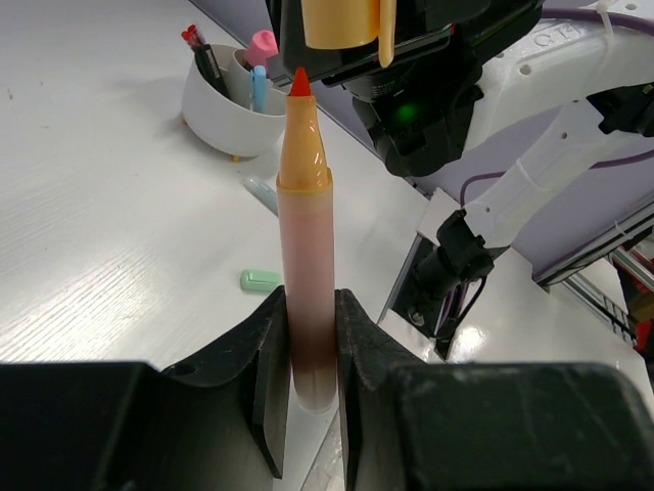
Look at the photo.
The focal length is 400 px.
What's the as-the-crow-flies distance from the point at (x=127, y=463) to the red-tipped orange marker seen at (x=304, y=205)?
around 7.8 centimeters
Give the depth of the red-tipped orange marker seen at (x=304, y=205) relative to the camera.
around 10.2 centimeters
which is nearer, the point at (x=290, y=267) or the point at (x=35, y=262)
the point at (x=290, y=267)
